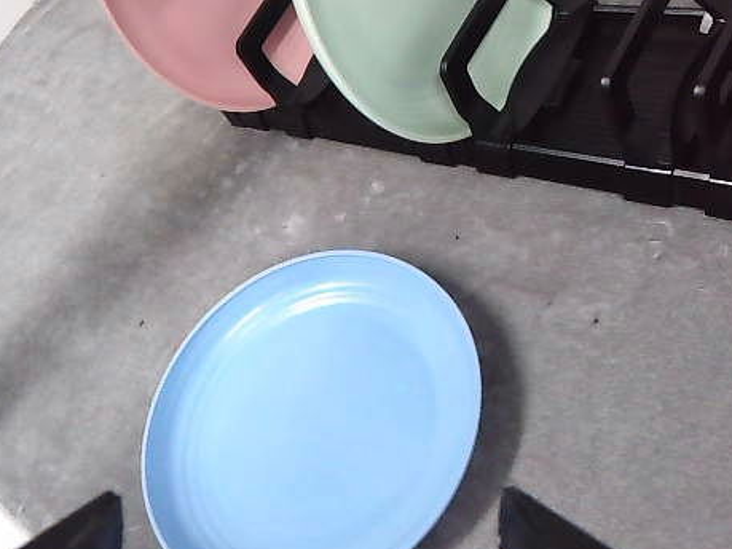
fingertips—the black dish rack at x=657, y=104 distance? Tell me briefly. It's 34.3 centimetres.
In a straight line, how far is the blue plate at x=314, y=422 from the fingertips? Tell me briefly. I'd put it at 26.9 centimetres.
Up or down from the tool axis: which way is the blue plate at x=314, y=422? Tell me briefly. Move the gripper down.
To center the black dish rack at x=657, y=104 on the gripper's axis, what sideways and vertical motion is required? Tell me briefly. The gripper should go 18.0 centimetres right and 5.1 centimetres up.
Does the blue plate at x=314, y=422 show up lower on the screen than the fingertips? No.
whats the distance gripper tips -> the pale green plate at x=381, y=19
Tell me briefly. Around 33.2 centimetres to the pale green plate at x=381, y=19.
